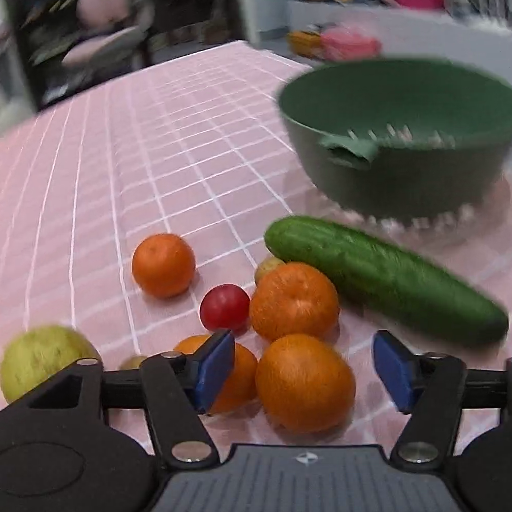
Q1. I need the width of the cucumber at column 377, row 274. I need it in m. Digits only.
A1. 0.035

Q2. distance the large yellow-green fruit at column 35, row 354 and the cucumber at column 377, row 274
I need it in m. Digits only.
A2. 0.182

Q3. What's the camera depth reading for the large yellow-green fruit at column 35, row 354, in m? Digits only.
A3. 0.154

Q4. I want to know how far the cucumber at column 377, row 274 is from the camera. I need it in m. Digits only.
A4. 0.195

